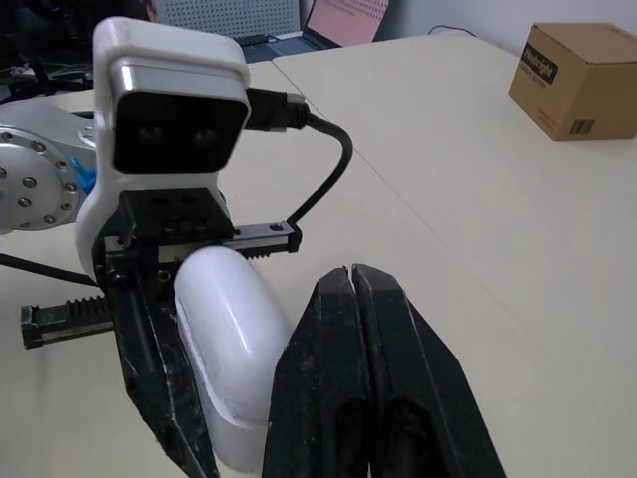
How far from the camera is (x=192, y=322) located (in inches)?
3.96

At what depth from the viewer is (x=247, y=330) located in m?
0.086

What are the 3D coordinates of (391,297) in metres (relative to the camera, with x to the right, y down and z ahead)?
(0.014, 0.011, 0.076)

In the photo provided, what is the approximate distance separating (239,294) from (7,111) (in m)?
0.175

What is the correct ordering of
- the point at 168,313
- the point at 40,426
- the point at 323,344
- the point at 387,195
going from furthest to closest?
the point at 387,195
the point at 40,426
the point at 168,313
the point at 323,344

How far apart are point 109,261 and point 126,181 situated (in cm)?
3.1

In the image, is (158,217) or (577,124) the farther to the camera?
(577,124)

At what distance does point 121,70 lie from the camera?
109 millimetres

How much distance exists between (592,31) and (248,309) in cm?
60.6

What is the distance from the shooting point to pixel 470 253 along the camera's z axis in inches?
13.36

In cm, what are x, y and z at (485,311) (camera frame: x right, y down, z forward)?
(12.6, 5.4, 29.5)

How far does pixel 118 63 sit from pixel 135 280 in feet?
0.225

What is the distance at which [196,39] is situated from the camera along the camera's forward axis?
4.77 inches

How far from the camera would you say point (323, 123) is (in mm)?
171

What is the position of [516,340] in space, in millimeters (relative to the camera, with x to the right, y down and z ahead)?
(141, 71, 277)

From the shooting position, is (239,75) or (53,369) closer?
(239,75)

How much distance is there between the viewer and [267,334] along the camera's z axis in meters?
0.086

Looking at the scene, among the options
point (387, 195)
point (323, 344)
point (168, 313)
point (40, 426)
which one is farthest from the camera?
point (387, 195)

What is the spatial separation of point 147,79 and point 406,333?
0.099 m

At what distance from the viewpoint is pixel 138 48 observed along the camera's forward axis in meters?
0.110

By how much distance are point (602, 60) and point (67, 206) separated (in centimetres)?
52.6

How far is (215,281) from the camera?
106 millimetres

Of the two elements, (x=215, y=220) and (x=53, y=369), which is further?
(x=53, y=369)
